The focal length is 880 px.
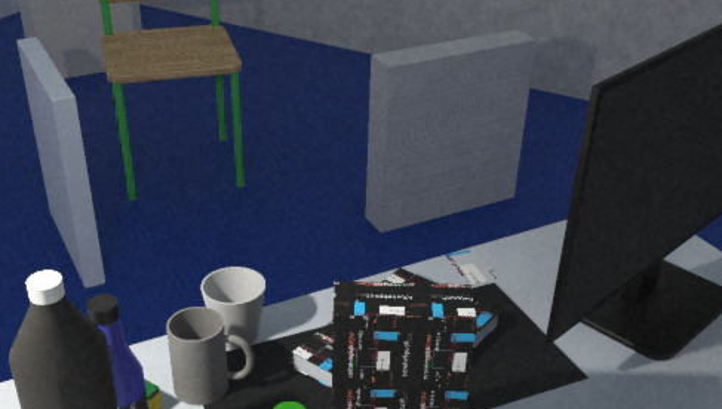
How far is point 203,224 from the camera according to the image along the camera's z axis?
9.607 ft

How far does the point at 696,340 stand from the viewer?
121.2cm

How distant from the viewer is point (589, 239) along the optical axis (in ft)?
3.37

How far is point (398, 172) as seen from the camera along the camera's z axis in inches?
111.01

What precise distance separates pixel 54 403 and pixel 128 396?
128 mm

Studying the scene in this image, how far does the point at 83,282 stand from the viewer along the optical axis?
259.3 cm

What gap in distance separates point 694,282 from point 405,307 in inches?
24.52

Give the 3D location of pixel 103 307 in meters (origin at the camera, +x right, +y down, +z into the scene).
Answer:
(-0.255, 0.102, 0.862)

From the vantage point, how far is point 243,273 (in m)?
1.19

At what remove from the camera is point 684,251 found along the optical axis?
1.41 metres

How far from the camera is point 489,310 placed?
3.969ft

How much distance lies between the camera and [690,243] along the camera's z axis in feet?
4.67

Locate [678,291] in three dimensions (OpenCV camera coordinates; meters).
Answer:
(0.463, 0.127, 1.293)

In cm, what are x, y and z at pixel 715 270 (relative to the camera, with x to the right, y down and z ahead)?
(54.3, 10.2, 136.0)
